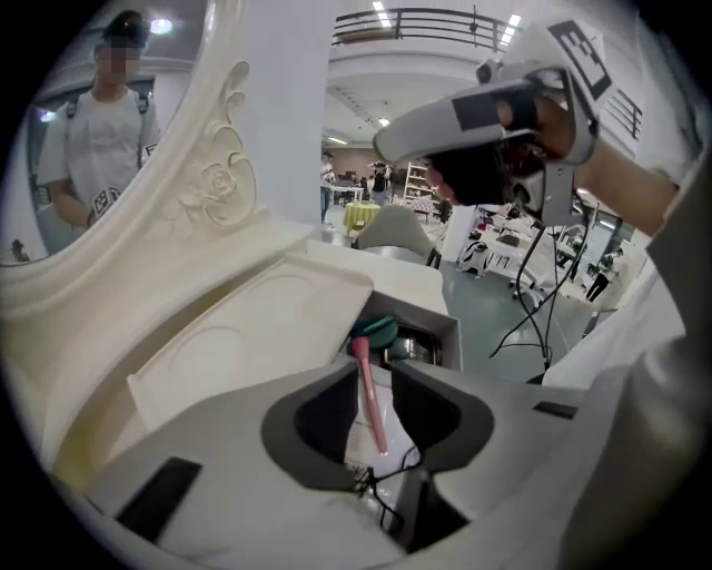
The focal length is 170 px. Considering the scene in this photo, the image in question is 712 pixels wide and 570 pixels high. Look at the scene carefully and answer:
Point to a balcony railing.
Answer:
[411,21]

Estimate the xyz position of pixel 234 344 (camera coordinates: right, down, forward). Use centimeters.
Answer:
(-11.1, 5.5, 11.8)

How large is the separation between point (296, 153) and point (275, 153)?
0.292 ft

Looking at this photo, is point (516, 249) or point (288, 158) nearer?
point (288, 158)

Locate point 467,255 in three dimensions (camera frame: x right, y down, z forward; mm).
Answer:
(1301, -316, 1889)

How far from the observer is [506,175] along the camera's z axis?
8.5 cm

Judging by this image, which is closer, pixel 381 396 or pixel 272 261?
pixel 381 396

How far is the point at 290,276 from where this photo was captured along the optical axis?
7.88 inches

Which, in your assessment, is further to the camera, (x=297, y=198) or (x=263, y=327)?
(x=297, y=198)

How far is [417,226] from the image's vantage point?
1.079 m

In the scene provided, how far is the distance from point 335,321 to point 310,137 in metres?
0.541

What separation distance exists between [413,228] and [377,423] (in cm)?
111.6

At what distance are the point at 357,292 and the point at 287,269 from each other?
0.325 ft

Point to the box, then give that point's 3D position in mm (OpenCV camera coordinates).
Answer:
(448,326), at (109, 59, 197)

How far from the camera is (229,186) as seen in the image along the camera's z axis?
0.727ft

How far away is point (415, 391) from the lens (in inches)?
2.85

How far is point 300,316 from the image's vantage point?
0.155 metres

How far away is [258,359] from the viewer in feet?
0.376

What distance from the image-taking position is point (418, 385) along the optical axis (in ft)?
0.232
